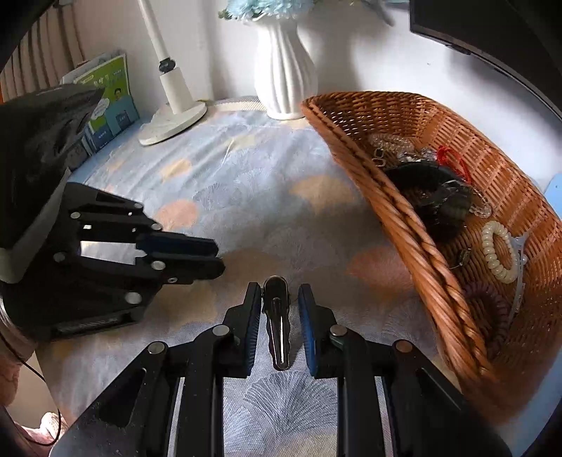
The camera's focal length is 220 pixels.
**Let's figure out how wide the slim dark metal hair clip is.**
1.3 cm

**In the actual world, the long wicker basket located at [415, 246] is how far from the slim dark metal hair clip located at [278, 327]?**
8.1 cm

**Work out whether the white lamp or the slim dark metal hair clip is the more distant one.**
the white lamp

